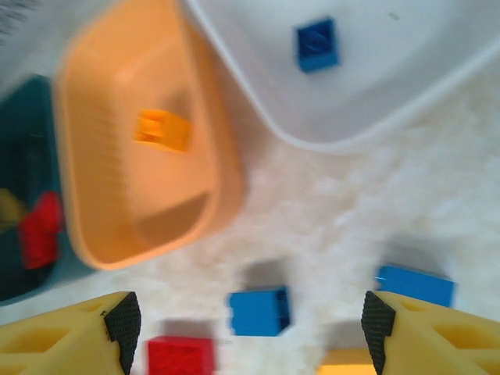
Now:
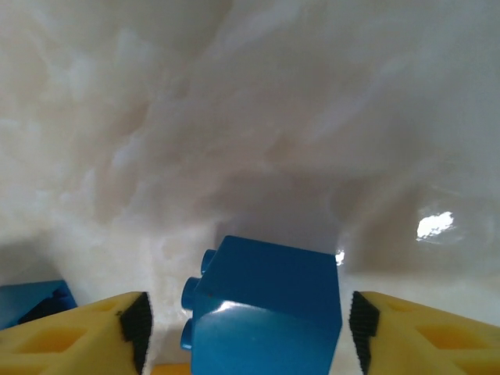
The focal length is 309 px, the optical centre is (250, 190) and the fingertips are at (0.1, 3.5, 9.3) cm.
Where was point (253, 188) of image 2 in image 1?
[404, 238]
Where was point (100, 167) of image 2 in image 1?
[327, 225]
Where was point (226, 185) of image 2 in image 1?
[390, 237]
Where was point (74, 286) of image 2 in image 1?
[293, 288]
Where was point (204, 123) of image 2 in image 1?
[382, 208]
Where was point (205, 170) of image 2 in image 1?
[380, 229]
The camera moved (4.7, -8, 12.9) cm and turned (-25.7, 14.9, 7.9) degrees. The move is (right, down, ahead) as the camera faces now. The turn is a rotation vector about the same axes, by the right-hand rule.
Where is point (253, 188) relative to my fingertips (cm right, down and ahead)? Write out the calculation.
Same point in image 1: (404, 238)
Lens distortion: small
With the camera's turn undone = (404, 238) rotated by (25.7, -14.9, -7.9) degrees = (312, 82)
Disparity in y = 82 - 188 = -106 px
Pixels from centre = 82 - 190 = -108 px
Depth = (focal length × move down - pixels from centre × move ahead) / disparity = (309 × (-8) - (-108) × 12.9) / (-106) = (-2472 - (-1393.2)) / (-106) = -1078.8 / (-106) = 10.2 cm
Right of the camera = (x - centre x) × depth / focal length = (253 - 250) × 10.2 / 309 = 0.1 cm
Down from the camera = (y - centre y) × depth / focal length = (188 - 190) × 10.2 / 309 = -0.1 cm
From the fingertips = (right, down, depth) - fingertips = (0.1, -0.1, 10.2) - (0.1, 3.5, 9.3) = (0.0, -3.6, 0.9) cm
Is that point where the fingertips would close? no
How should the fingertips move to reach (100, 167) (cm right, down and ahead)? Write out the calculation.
Same point in image 1: (327, 225)
Lens distortion: small
With the camera's turn undone = (327, 225) rotated by (25.7, -14.9, -7.9) degrees = (240, 77)
Disparity in x = 240 - 100 = 140 px
Pixels from centre = 240 - 250 = -10 px
Depth = (focal length × move right - pixels from centre × move ahead) / disparity = (309 × 4.7 - (-10) × 12.9) / 140 = (1452.3 - (-129)) / 140 = 1581.3 / 140 = 11.3 cm
Right of the camera = (x - centre x) × depth / focal length = (100 - 250) × 11.3 / 309 = -5.5 cm
Down from the camera = (y - centre y) × depth / focal length = (167 - 190) × 11.3 / 309 = -0.8 cm
From the fingertips = (right, down, depth) - fingertips = (-5.5, -0.8, 11.3) - (0.1, 3.5, 9.3) = (-5.6, -4.3, 2.0) cm
Is that point where the fingertips would close? no
